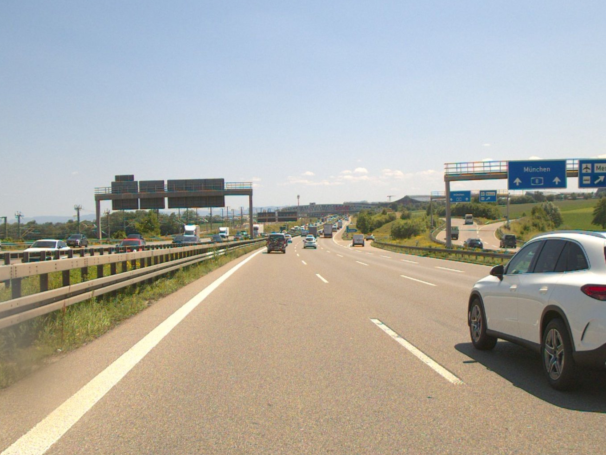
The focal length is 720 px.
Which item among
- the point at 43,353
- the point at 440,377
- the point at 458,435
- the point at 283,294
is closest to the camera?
the point at 458,435

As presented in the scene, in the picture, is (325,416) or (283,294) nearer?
(325,416)

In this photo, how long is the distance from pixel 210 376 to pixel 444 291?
15.4 m

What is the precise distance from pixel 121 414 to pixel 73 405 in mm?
590

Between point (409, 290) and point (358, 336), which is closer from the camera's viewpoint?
point (358, 336)

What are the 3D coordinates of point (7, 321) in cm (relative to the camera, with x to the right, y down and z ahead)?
(-361, 109, 863)

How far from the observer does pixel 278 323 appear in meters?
13.5

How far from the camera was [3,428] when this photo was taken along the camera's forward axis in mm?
5748

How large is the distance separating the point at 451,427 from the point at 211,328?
7007 millimetres

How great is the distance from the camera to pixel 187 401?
7.02 metres

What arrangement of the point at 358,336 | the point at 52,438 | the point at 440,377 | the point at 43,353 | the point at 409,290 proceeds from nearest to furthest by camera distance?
the point at 52,438, the point at 440,377, the point at 43,353, the point at 358,336, the point at 409,290

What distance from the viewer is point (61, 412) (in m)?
6.33

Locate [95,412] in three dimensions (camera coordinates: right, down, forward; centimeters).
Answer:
(-185, 157, 632)

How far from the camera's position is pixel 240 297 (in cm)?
1903

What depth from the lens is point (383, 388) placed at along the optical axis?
771 centimetres

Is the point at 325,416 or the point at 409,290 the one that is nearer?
the point at 325,416

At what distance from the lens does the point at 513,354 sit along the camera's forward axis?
9.12 meters

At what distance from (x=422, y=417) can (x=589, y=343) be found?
1.93m

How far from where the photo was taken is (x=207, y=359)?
9.29m

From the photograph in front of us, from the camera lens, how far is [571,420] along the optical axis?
6.41 meters

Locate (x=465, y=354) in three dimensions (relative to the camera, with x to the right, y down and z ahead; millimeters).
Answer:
(2270, 1695, 10129)

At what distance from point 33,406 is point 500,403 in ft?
14.6

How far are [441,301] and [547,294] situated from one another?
35.1ft
